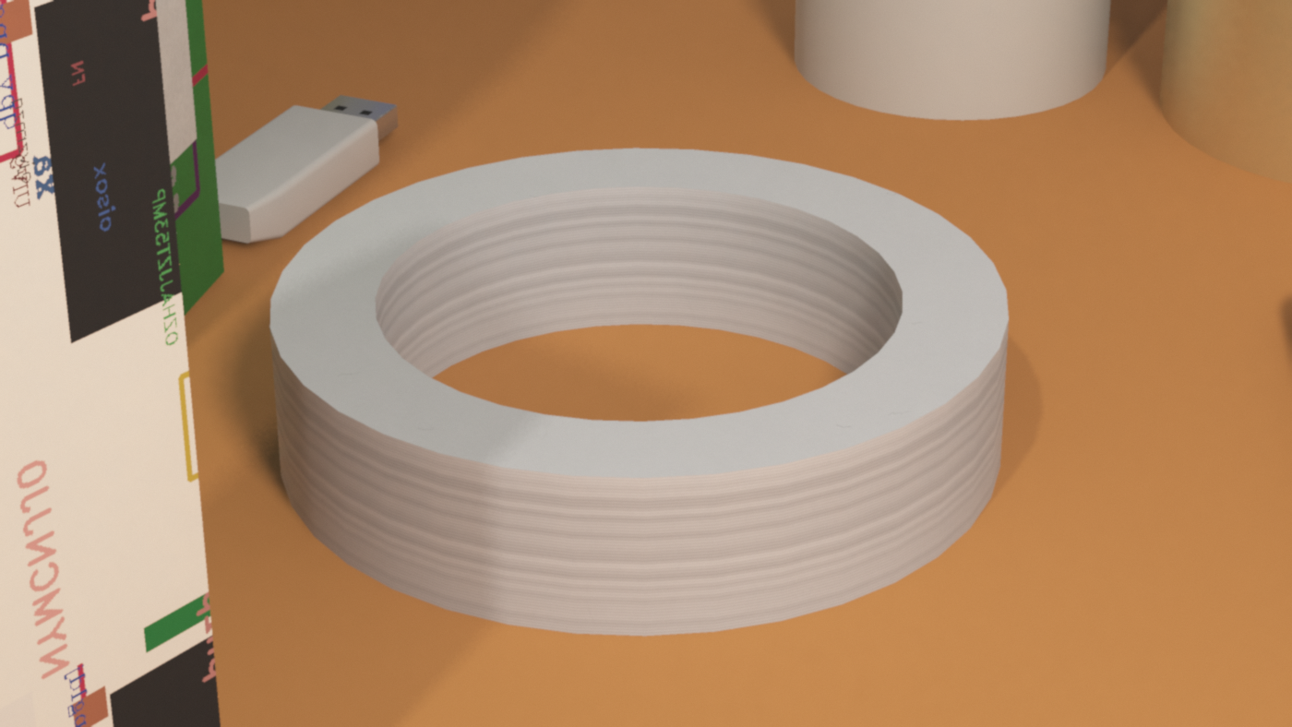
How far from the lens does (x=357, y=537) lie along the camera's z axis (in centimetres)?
39.6

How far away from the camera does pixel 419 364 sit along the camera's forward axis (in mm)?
445

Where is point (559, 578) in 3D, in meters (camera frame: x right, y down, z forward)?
(-0.011, 0.028, 0.381)

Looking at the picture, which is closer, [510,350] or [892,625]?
[892,625]

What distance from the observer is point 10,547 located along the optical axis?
0.291 meters

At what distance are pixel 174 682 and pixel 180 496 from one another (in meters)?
0.022

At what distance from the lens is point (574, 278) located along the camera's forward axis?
1.506 feet

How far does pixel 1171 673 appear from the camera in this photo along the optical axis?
0.375 metres

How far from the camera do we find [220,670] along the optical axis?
0.378 m

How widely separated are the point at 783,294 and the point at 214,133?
5.22 inches

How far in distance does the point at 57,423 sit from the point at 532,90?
26.9cm

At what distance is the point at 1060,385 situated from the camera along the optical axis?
445mm

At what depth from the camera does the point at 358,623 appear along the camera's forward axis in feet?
1.271

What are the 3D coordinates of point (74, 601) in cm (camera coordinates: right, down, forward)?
(-5.9, 2.4, 30.0)

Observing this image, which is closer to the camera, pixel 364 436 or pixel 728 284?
pixel 364 436

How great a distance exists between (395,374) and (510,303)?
0.060 meters

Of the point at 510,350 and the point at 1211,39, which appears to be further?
the point at 1211,39

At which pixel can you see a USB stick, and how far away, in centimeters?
[298,165], 49.8 centimeters
